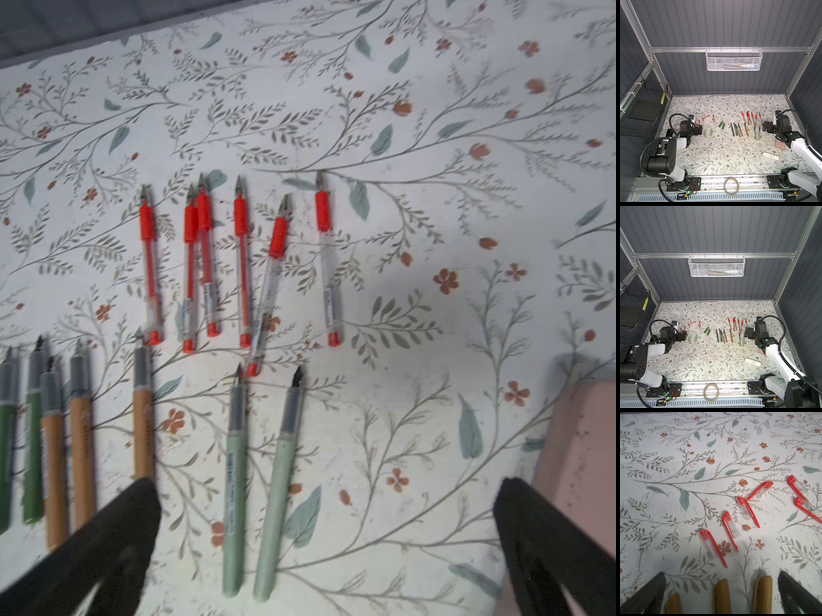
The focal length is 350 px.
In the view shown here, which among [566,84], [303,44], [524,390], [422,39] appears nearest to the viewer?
[524,390]

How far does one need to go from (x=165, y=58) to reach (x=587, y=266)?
16.76 inches

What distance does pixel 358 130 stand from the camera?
290 mm

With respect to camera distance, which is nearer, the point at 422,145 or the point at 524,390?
the point at 524,390

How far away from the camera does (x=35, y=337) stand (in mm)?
295

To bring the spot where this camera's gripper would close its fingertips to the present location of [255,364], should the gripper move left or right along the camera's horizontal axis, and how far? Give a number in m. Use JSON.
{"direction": "left", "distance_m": 0.043}

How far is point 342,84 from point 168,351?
0.26m

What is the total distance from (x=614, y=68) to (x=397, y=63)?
173mm

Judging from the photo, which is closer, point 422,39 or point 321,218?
point 321,218

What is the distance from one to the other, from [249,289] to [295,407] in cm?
9.1

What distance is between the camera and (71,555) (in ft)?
0.21

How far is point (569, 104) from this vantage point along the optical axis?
10.02 inches

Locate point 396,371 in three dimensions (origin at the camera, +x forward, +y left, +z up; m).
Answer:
(0.224, -0.059, -0.038)

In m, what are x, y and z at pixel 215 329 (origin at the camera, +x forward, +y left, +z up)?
(0.256, 0.066, -0.014)

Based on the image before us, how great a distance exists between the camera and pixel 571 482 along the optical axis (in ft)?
0.53

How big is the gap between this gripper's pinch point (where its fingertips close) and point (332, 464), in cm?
12.9

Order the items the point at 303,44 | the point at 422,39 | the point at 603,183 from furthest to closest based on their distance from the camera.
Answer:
the point at 303,44 > the point at 422,39 > the point at 603,183

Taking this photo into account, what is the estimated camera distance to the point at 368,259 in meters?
0.25

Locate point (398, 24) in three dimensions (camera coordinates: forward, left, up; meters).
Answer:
(0.317, -0.086, 0.249)

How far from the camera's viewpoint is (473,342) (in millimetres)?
219

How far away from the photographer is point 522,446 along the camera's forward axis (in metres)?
0.20

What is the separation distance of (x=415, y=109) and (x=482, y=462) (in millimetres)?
258

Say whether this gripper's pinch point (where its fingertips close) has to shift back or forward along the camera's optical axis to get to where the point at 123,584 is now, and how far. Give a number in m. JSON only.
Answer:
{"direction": "back", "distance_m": 0.020}

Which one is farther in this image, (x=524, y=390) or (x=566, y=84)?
(x=566, y=84)

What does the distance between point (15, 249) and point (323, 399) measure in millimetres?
308

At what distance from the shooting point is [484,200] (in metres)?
0.25

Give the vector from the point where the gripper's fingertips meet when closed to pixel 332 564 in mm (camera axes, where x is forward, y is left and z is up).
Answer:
(105, -7, -89)
